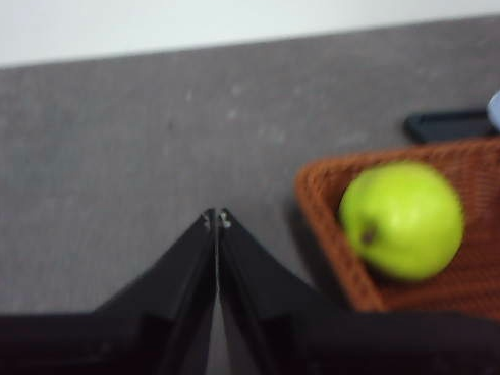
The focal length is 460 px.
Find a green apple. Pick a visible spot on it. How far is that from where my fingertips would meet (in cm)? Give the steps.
Where the fingertips would meet: at (216, 224), depth: about 13.3 cm
Green apple: at (402, 220), depth: about 26.6 cm
Forward = object depth - fingertip depth = 26.6 - 13.3 = 13.3 cm
Right of the fingertips: about 10.7 cm
Down from the fingertips: about 2.5 cm
Distance = sqrt(forward^2 + right^2 + down^2) = sqrt(13.3^2 + 10.7^2 + 2.5^2) = 17.3 cm
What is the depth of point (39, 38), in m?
0.74
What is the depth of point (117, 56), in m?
0.76
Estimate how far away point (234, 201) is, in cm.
41.1
